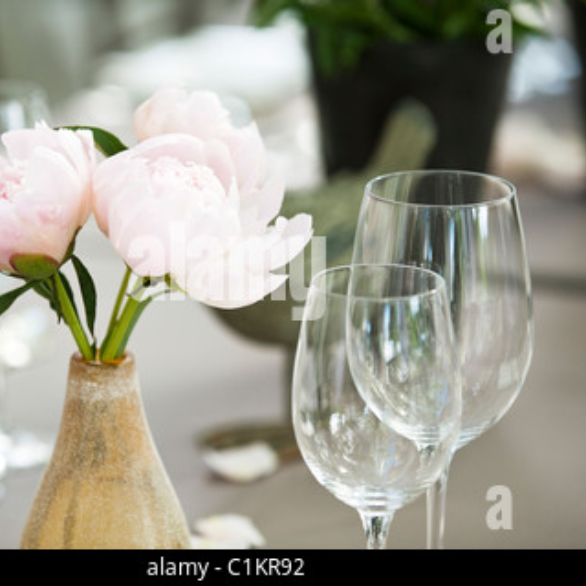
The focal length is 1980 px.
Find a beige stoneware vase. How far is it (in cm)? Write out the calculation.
Position in the image: (105, 471)
Edge pixels: (101, 363), (108, 548)
Apparent size = sqrt((108 - 101)^2 + (548 - 363)^2) = 185 px
Real size ≈ 8.0 cm
Distance = focal length * real size / apparent size = 1980 * 8.0 / 185 = 85.6 cm
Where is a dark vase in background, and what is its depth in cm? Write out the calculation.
Position in the image: (423, 81)
Edge pixels: (319, 114), (506, 88)
Apparent size = sqrt((506 - 319)^2 + (114 - 88)^2) = 189 px
Real size ≈ 12.8 cm
Distance = focal length * real size / apparent size = 1980 * 12.8 / 189 = 134.1 cm
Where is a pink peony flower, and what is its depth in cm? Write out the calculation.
Position in the image: (198, 209)
Edge pixels: (121, 152), (284, 277)
Apparent size = sqrt((284 - 121)^2 + (277 - 152)^2) = 205 px
Real size ≈ 8.3 cm
Distance = focal length * real size / apparent size = 1980 * 8.3 / 205 = 80.2 cm
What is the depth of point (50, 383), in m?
1.195
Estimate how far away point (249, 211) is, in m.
0.838
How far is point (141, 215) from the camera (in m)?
0.793
